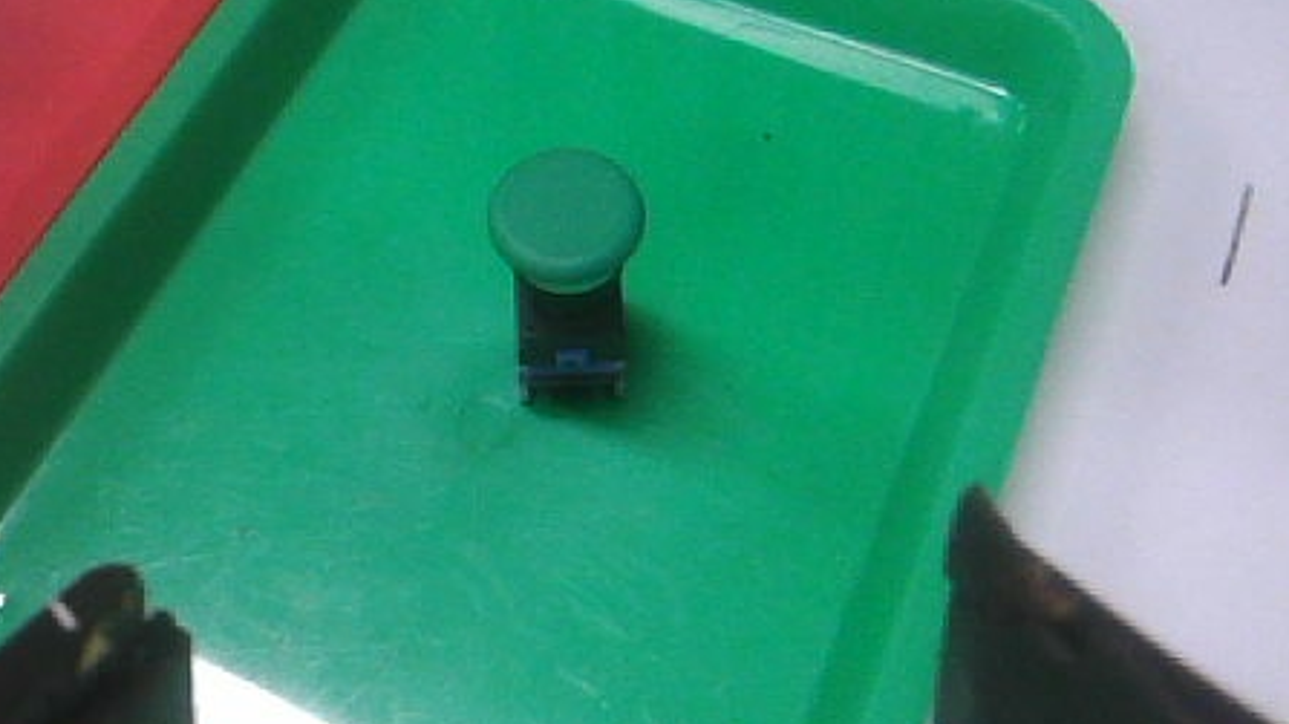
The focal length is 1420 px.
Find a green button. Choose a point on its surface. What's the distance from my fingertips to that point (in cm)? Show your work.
Where the fingertips would meet: pixel (564, 658), depth ~ 11.7 cm
Green button: pixel (566, 214), depth ~ 33.6 cm
Forward = object depth - fingertip depth = 33.6 - 11.7 = 21.9 cm
Right of the fingertips ~ 0.6 cm
Down from the fingertips ~ -4.5 cm
Distance = sqrt(forward**2 + right**2 + down**2) = sqrt(21.9**2 + 0.6**2 + (-4.5)**2) = 22.4 cm
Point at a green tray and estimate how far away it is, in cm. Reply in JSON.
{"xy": [566, 679], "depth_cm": 35.6}
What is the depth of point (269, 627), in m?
0.365
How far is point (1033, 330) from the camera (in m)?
0.370
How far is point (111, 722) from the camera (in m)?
0.098
